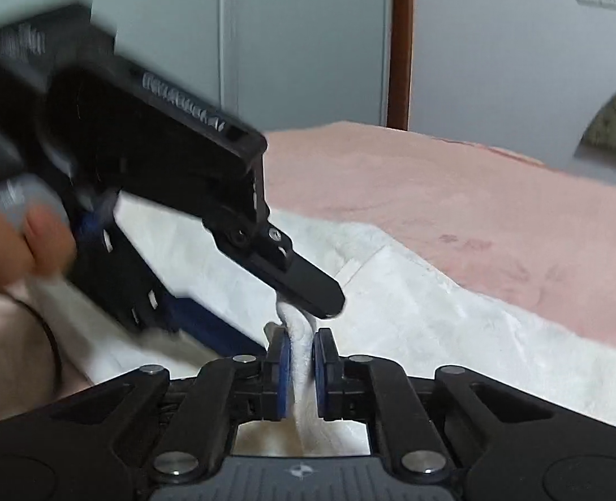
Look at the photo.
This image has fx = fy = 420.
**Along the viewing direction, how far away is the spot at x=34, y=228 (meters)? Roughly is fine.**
approximately 0.14 meters

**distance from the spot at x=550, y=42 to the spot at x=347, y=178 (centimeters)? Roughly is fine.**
approximately 120 centimeters

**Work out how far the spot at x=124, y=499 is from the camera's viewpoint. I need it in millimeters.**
approximately 47 millimeters

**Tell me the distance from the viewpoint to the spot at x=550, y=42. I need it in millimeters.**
approximately 1200 millimeters

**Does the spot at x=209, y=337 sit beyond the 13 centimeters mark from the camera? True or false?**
true

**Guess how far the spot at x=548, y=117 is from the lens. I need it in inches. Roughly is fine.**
approximately 51 inches

